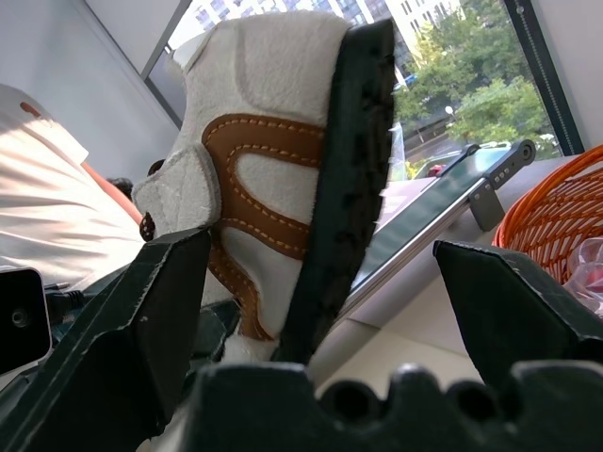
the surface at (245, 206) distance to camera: 10.5 cm
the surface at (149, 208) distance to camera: 14.4 cm
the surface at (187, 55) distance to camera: 11.6 cm
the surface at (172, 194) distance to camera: 12.4 cm
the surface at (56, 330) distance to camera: 17.0 cm
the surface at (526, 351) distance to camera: 6.9 cm
